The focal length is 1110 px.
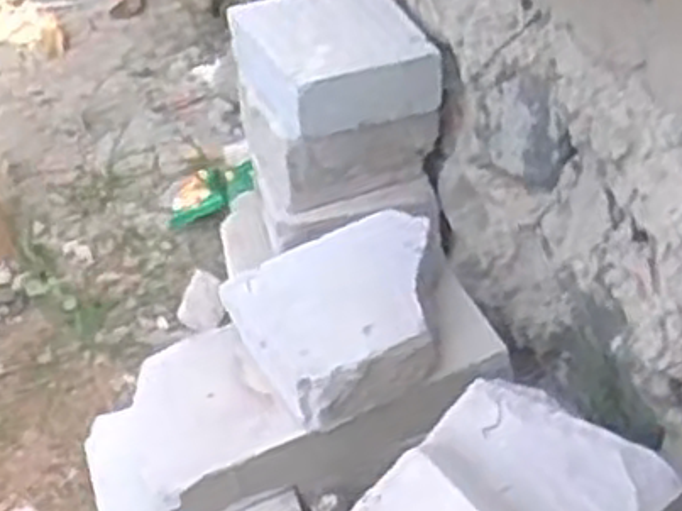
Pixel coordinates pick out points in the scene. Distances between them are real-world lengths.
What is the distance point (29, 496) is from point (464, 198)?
2.083 feet

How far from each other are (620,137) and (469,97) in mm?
310

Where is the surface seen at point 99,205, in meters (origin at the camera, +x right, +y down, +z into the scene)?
(-0.378, -0.076, 1.794)

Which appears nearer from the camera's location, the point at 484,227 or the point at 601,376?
the point at 601,376

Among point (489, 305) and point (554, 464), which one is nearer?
point (554, 464)

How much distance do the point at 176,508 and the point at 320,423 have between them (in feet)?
0.571

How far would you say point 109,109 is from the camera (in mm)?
2019

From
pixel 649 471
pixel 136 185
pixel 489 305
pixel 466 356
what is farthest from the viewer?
pixel 136 185

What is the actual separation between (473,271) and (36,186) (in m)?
0.829

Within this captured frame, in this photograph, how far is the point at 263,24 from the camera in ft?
4.462

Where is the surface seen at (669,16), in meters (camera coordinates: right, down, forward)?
(0.264, -0.192, 0.889)

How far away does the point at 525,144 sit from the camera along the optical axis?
3.998 ft

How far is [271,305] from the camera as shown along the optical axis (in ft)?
3.928

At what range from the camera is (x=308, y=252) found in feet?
4.023

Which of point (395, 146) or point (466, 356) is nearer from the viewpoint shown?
point (466, 356)

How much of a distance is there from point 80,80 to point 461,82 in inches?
41.28

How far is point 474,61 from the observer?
1253 mm

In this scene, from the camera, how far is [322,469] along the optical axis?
3.859ft

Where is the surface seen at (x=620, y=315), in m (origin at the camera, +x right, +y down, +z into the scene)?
(0.276, 0.059, 1.078)

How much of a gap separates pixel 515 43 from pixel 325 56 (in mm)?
228

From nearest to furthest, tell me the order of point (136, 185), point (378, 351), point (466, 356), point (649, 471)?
point (649, 471) → point (378, 351) → point (466, 356) → point (136, 185)

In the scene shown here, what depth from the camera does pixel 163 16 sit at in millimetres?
2291

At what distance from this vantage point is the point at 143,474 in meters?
1.167
